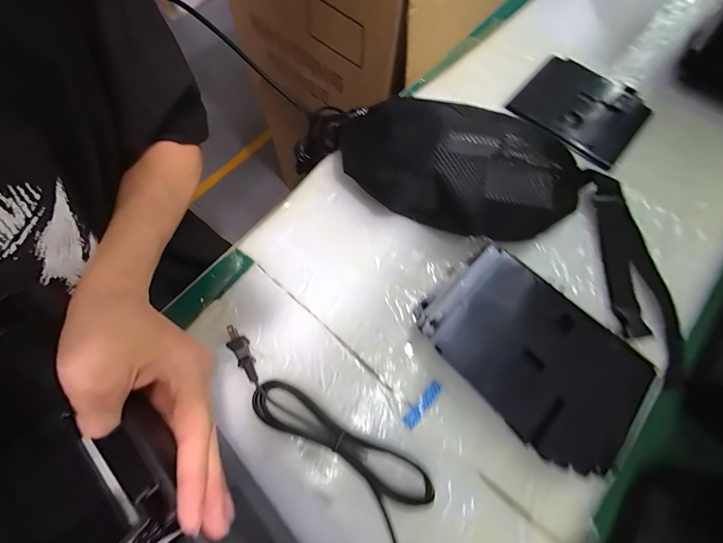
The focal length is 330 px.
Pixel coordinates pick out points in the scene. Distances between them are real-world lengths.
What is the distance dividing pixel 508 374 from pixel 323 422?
0.170 meters

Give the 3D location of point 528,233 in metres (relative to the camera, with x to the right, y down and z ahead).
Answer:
(0.173, -0.040, 0.340)

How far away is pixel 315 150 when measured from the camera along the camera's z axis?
466mm

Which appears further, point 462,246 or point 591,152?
point 591,152

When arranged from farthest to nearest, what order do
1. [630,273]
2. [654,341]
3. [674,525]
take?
[630,273] > [654,341] > [674,525]

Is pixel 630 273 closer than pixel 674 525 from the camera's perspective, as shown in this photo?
No

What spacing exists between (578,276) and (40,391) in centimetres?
57.1

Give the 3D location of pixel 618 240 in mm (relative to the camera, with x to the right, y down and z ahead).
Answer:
(296, -35, 378)

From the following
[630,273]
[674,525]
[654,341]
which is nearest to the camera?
[674,525]

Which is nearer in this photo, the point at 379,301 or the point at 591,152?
the point at 379,301

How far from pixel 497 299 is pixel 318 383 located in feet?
0.619

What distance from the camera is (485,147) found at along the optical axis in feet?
1.076

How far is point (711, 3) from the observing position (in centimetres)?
55.0

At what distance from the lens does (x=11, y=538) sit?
0.271 metres

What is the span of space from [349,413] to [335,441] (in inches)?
1.04

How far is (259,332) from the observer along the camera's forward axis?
335 millimetres

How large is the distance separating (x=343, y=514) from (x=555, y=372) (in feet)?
0.733

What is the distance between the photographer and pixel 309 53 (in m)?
0.547

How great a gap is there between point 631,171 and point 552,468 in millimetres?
360

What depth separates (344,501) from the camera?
0.288 meters

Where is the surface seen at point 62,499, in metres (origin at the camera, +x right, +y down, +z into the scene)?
(-0.277, 0.212, 0.304)

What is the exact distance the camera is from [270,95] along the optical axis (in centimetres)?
78.1

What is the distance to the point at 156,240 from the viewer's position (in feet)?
0.815
